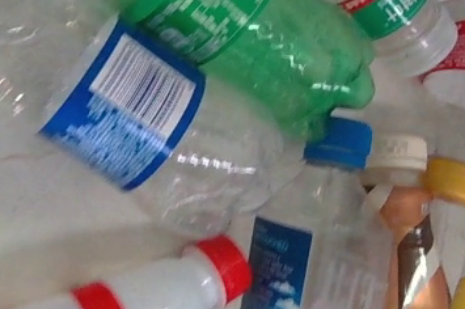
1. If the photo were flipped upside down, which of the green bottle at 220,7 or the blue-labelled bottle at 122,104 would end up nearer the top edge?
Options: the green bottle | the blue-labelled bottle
the blue-labelled bottle
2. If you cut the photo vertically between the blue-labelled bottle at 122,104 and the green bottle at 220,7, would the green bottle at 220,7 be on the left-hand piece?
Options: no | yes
no
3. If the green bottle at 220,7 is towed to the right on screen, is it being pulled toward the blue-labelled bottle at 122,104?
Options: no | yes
no
